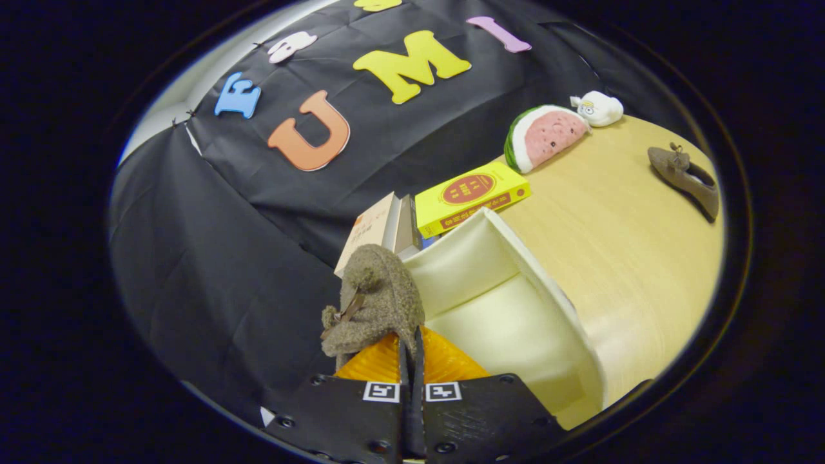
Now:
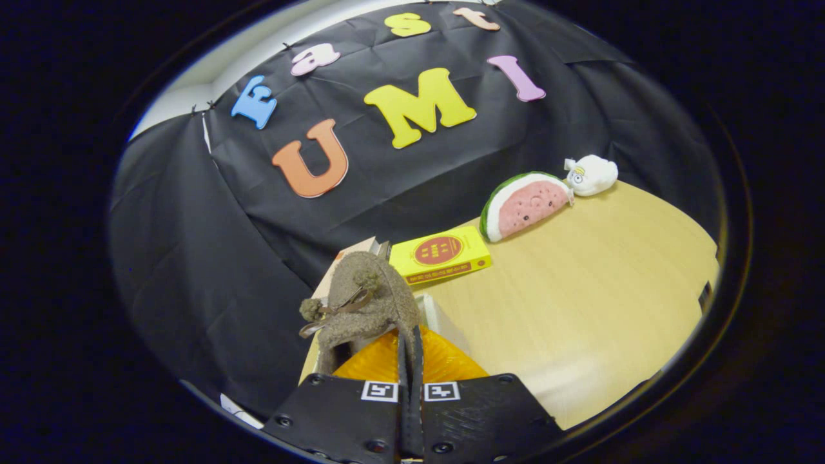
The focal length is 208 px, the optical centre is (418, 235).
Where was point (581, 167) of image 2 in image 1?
[589, 101]
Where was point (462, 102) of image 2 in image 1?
[454, 56]
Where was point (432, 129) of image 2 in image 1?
[430, 81]
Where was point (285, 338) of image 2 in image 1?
[316, 327]
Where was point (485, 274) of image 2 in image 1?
[527, 205]
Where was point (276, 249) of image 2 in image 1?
[289, 233]
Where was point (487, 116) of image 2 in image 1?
[482, 66]
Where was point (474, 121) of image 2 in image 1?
[470, 71]
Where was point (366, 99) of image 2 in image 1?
[355, 66]
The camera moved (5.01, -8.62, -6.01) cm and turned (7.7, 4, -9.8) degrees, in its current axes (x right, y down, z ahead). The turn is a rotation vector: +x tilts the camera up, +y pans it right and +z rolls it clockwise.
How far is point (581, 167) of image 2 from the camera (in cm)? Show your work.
In image 1: (589, 101)
Lens distortion: too large to triangulate
Estimated depth ≈ 47.3 cm
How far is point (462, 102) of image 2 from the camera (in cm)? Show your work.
In image 1: (454, 56)
Lens distortion: too large to triangulate
Estimated depth ≈ 62.0 cm
